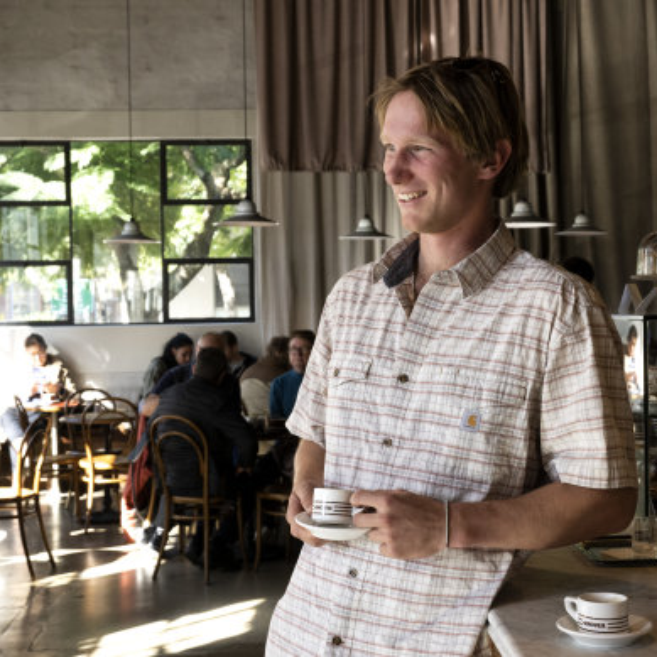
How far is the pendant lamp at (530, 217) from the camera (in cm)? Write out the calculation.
Edge pixels: (505, 224), (556, 224)
Actual size ≈ 39.6 cm
Size in the image = 556 - 505 = 51 px
Focal length ≈ 1100 px
Depth = focal length * actual size / size in the image = 1100 * 39.6 / 51 = 854.1 cm
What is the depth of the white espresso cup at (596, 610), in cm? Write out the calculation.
Edge pixels: (564, 609), (629, 609)
Actual size ≈ 9.4 cm
Size in the image = 629 - 564 = 65 px
Depth = focal length * actual size / size in the image = 1100 * 9.4 / 65 = 159.1 cm
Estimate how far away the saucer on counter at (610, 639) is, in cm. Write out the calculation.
Edge pixels: (556, 628), (652, 627)
Actual size ≈ 13.9 cm
Size in the image = sqrt((652 - 556)^2 + (628 - 627)^2) = 96 px
Depth = focal length * actual size / size in the image = 1100 * 13.9 / 96 = 159.3 cm
